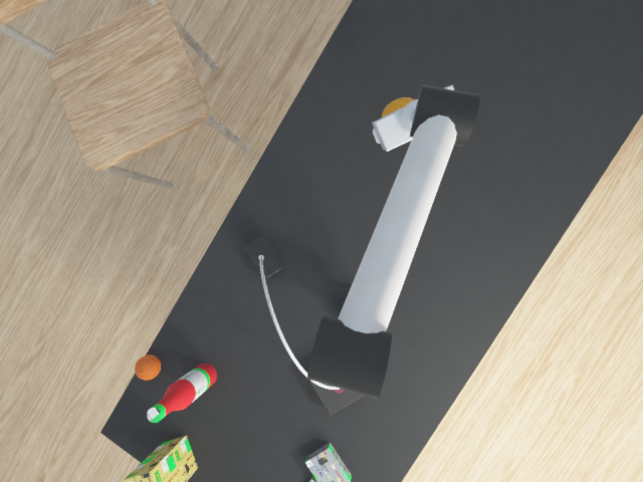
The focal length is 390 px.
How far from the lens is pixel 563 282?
1.450 meters

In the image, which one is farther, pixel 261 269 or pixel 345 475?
pixel 345 475

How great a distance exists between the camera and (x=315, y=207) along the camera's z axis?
0.946 m

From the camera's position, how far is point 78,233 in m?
1.726

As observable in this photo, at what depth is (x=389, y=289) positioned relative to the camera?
1.291 ft

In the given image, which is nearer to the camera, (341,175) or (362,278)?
(362,278)

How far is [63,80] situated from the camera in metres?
1.226

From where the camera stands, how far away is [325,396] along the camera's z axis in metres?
0.905

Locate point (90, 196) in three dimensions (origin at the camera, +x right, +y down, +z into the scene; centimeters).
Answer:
(-102.8, -19.9, 171.8)

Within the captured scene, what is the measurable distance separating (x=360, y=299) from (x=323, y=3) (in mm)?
1574

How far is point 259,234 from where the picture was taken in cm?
96.5

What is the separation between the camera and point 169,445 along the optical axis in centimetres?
96.0

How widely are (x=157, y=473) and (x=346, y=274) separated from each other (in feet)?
1.996

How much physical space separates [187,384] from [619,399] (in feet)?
5.025

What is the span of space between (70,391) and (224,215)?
1064 millimetres

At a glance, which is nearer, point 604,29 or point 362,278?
point 362,278

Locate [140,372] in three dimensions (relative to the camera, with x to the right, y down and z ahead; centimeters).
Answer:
(-44.2, 32.0, 94.0)
